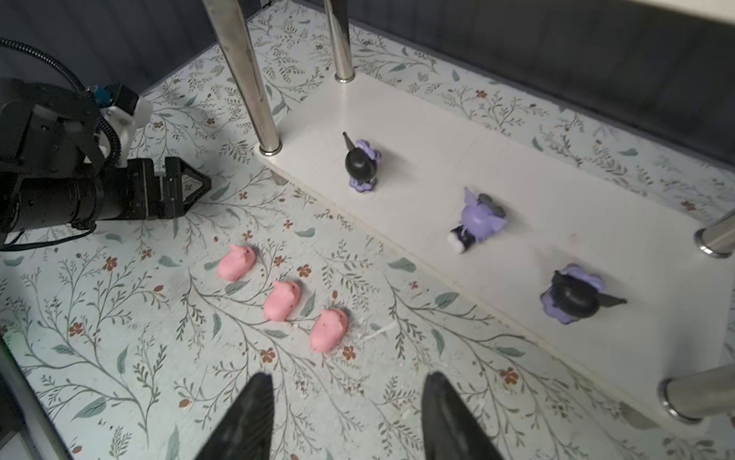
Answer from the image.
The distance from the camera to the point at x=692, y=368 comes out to 33 centimetres.
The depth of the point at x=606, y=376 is 32 centimetres.
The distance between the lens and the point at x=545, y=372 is 39 centimetres.
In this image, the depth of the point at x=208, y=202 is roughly 50 centimetres.
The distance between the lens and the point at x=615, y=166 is 50 centimetres.
